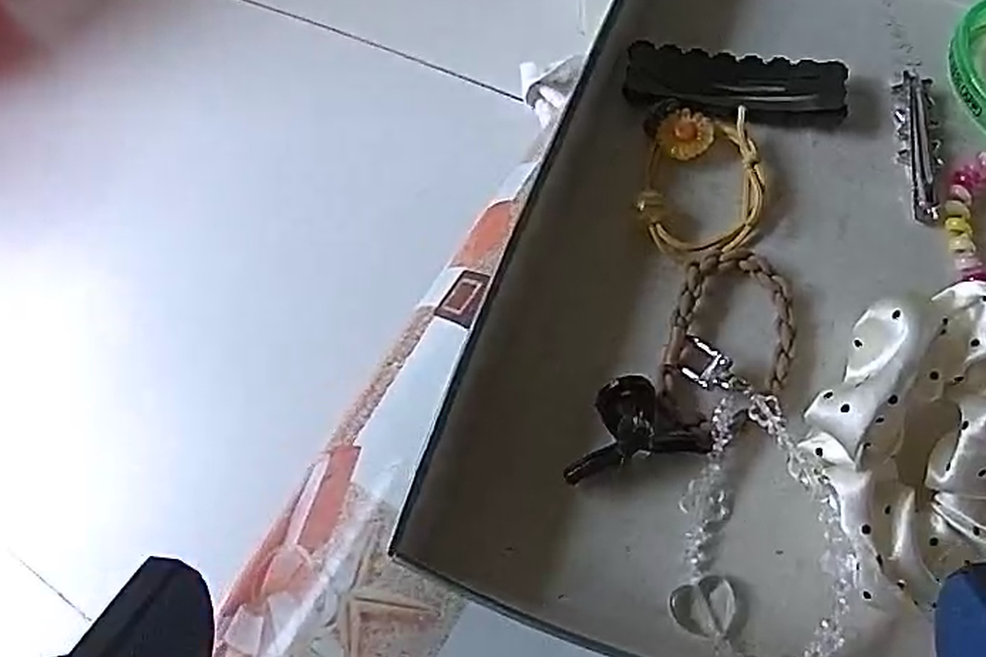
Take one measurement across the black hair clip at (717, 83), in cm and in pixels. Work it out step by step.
True size ≈ 7.9 cm
Edge pixels: (624, 73), (847, 97)
Size in pixels = √((847 − 624)² + (97 − 73)²) = 224 px
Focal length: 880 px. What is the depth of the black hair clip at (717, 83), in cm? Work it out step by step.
Depth = focal length × true size ÷ size in pixels = 880 × 7.9 ÷ 224 = 31.0 cm
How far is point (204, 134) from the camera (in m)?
1.00
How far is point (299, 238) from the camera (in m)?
0.94
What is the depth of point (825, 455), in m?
0.23
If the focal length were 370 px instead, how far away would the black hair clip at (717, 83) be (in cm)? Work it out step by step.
Depth = focal length × true size ÷ size in pixels = 370 × 7.9 ÷ 224 = 13.0 cm
